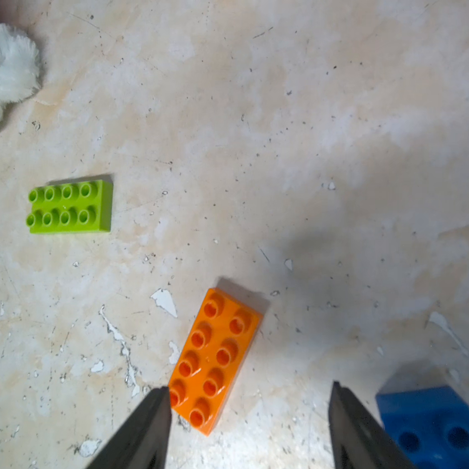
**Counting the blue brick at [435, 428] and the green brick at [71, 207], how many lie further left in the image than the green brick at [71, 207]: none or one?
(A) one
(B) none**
(B)

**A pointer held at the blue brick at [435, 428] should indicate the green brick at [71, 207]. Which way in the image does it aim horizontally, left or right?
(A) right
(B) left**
(B)

